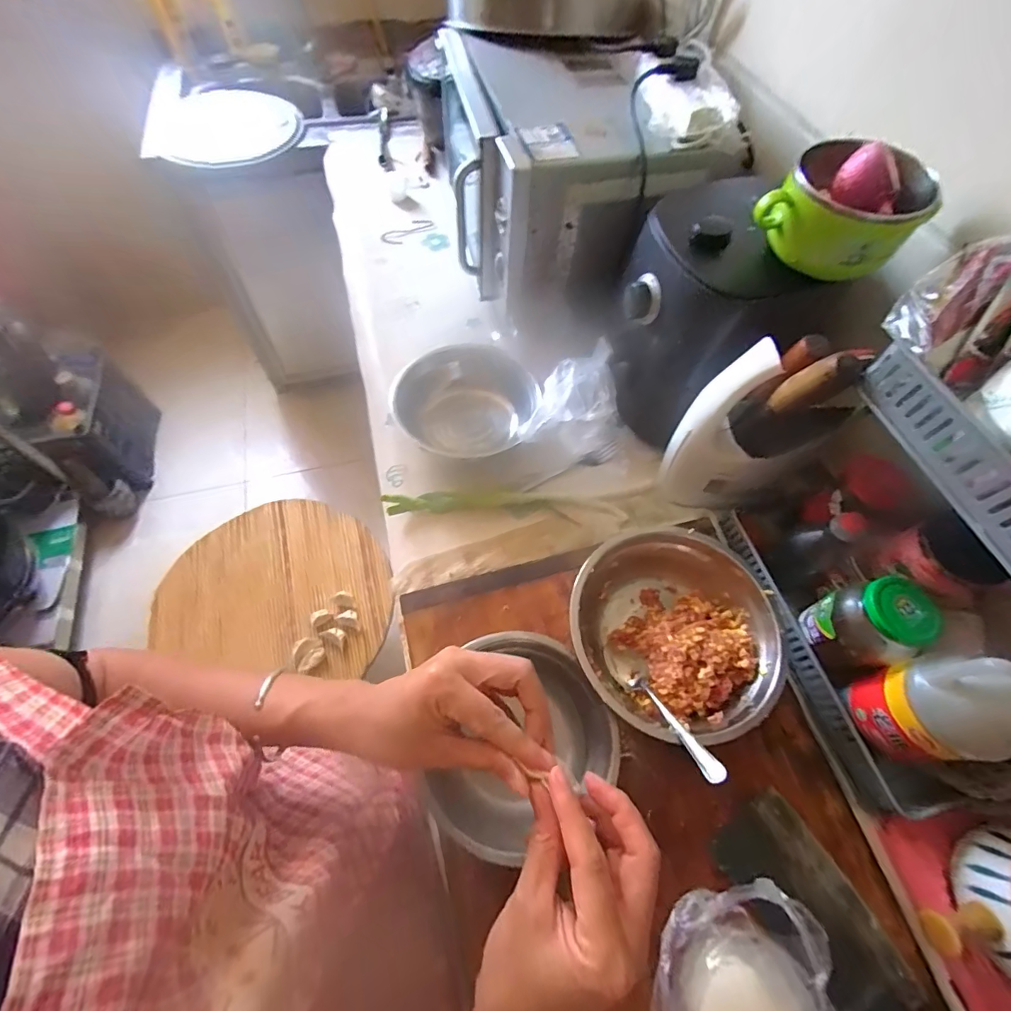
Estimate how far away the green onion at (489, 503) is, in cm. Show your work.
Edge pixels: (383, 505), (616, 505)
Actual span parallel to the image plane ≈ 31.4 cm
Apparent span = 616 - 383 = 233 px
Focal length ≈ 460 px
Depth = focal length × actual span / apparent span = 460 × 31.4 / 233 = 62.0 cm
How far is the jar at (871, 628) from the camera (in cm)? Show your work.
Edge pixels: (810, 645), (936, 604)
Actual span parallel to the image plane ≈ 13.4 cm
Apparent span = √((936 - 810)² + (645 - 604)²) = 133 px
Depth = focal length × actual span / apparent span = 460 × 13.4 / 133 = 46.3 cm
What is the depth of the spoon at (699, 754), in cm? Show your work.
Edge pixels: (606, 648), (725, 781)
Actual span parallel to the image plane ≈ 16.9 cm
Apparent span = √((725 - 606)² + (781 - 648)²) = 178 px
Depth = focal length × actual span / apparent span = 460 × 16.9 / 178 = 43.7 cm
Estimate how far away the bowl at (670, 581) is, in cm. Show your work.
Edge pixels: (677, 527), (677, 745)
Actual span parallel to the image plane ≈ 22.7 cm
Apparent span = 745 - 527 = 218 px
Depth = focal length × actual span / apparent span = 460 × 22.7 / 218 = 47.9 cm
